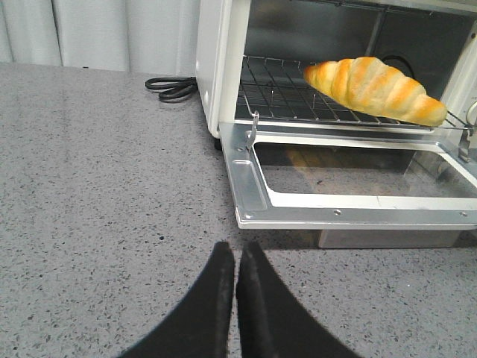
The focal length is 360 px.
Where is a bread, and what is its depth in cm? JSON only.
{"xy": [365, 85], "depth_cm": 37.3}
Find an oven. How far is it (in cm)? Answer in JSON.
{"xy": [367, 180], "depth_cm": 41.3}
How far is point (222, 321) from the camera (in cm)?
7.4
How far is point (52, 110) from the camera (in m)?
0.470
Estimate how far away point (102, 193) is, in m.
0.338
